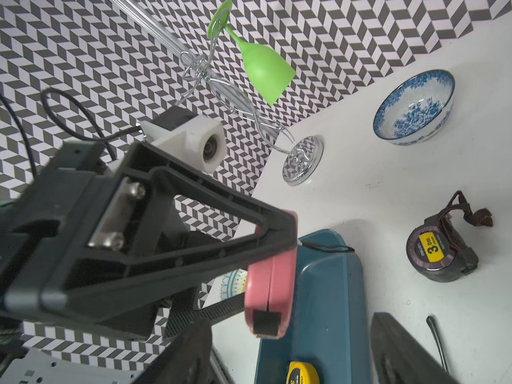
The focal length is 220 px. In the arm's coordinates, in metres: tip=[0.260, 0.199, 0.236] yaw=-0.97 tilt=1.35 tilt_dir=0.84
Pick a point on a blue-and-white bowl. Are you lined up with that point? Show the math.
Blue-and-white bowl: at (415, 105)
Spot straight below the gripper: (454, 382)
Error right in the image ≈ 0.119 m, ignoring height (the point only appears left of the landing spot because of the viewpoint)
Error up in the image ≈ 0.340 m
Image right, in the arm's axes = (cos(yaw), sin(yaw)) = (cos(-0.97), sin(-0.97)) = (0.565, -0.825)
Image up, in the arm's axes = (-sin(yaw), cos(yaw)) = (0.825, 0.565)
Move = error right × image right + error up × image up = 0.119 × (0.565, -0.825) + 0.340 × (0.825, 0.565) = (0.348, 0.094) m
Goal = tip + move = (0.260, 0.199) + (0.348, 0.094) = (0.608, 0.293) m
Distance to move = √(0.348² + 0.094²) = 0.360 m
Lined up (within 0.02 m)? 0.360 ≥ 0.02, so no
